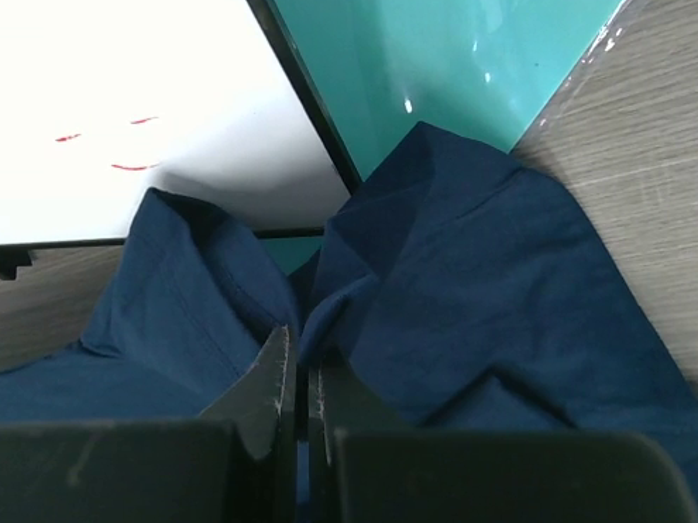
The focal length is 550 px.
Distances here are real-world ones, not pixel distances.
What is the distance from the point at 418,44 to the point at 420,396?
6.97 inches

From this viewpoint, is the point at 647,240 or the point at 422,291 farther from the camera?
the point at 422,291

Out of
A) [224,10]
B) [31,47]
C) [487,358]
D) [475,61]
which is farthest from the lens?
[487,358]

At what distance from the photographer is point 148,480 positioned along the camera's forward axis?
32 millimetres

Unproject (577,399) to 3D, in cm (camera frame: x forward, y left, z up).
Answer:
(27.7, -11.3, -6.9)

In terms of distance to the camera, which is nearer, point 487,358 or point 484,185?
point 484,185

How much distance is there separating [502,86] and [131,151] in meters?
0.155

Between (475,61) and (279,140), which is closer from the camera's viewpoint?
(279,140)

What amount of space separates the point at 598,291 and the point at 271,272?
0.151 metres

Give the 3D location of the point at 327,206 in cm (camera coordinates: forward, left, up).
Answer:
(23.4, 0.9, 2.3)

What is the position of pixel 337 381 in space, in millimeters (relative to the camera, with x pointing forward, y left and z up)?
(101, 2, -22)

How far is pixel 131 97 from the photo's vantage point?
19.0cm

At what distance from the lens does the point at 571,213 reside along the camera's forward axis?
250 mm

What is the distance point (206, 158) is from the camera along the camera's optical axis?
21.5cm

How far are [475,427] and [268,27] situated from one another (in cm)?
22.3

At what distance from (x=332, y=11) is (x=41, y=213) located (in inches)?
6.95

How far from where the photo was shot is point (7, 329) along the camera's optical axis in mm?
399

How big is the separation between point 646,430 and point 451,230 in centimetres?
13.6

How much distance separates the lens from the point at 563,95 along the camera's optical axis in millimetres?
230

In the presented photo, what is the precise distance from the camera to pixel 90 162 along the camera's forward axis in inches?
9.02

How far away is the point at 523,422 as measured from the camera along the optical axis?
0.283 meters

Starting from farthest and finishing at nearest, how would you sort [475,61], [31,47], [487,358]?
[487,358] → [475,61] → [31,47]

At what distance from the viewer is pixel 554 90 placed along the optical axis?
23.0 centimetres
